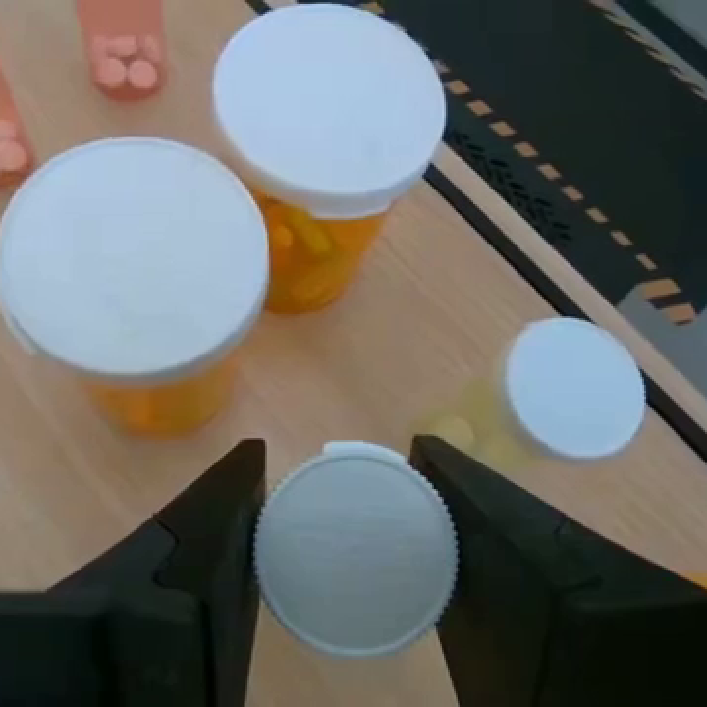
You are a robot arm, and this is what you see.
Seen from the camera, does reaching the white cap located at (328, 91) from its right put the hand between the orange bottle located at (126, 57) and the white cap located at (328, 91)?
no
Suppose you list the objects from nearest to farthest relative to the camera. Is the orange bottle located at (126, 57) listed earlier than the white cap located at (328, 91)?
no
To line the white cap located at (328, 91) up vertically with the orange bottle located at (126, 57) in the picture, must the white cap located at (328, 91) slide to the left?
yes
